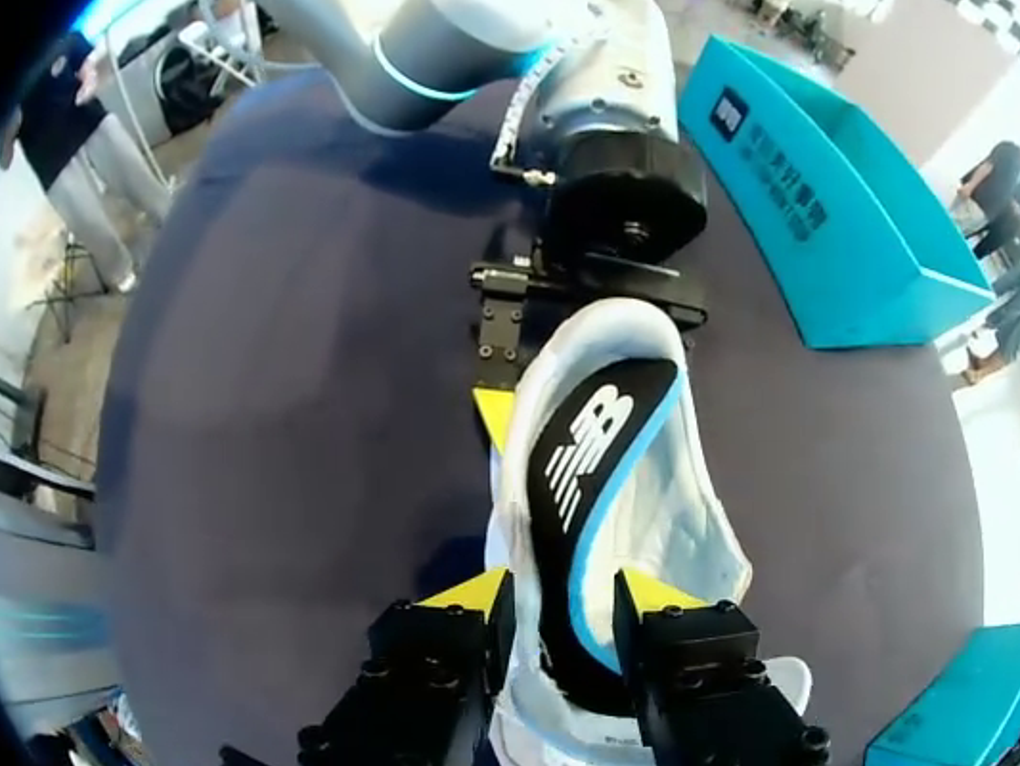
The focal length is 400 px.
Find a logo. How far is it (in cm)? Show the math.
Position in the image: (601, 420)
Edges: (555, 500), (616, 387)
Span in the image = √((616 - 555)² + (500 - 387)²) = 128 px
Physical span ≈ 4.9 cm
Depth = focal length × physical span / span in the image = 400 × 4.9 / 128 = 15.3 cm
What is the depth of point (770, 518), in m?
0.258
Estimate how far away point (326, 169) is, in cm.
28.2
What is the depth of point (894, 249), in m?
0.200
